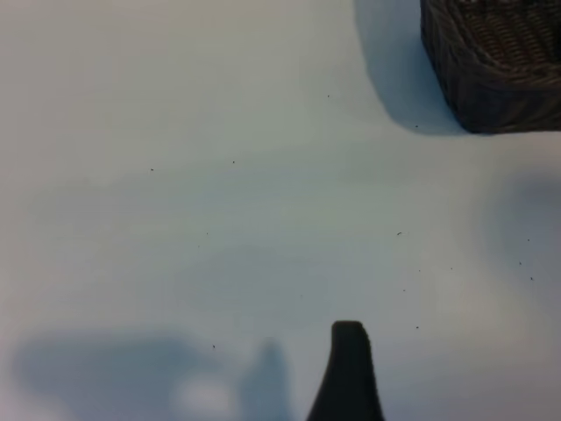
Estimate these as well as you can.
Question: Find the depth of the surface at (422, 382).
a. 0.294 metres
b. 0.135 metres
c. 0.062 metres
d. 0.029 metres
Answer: a

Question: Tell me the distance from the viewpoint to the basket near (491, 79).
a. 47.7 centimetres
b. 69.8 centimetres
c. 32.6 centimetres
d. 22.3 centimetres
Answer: c

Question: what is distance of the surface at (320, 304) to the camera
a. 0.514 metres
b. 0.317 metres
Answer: b

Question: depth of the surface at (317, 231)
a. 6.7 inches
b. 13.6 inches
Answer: b

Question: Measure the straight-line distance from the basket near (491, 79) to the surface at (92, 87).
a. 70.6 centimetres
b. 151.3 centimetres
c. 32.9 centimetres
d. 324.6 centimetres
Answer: c

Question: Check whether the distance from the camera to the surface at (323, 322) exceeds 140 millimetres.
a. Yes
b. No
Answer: a

